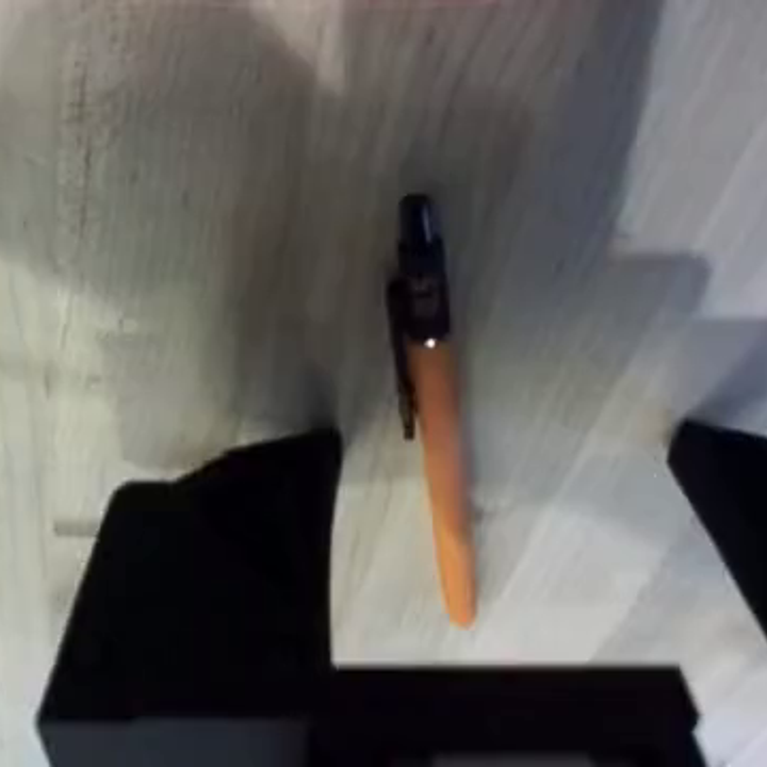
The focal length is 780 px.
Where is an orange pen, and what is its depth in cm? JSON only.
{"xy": [418, 288], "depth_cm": 16.5}
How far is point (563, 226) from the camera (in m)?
0.168
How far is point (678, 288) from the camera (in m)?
0.179
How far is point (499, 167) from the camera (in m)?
0.158
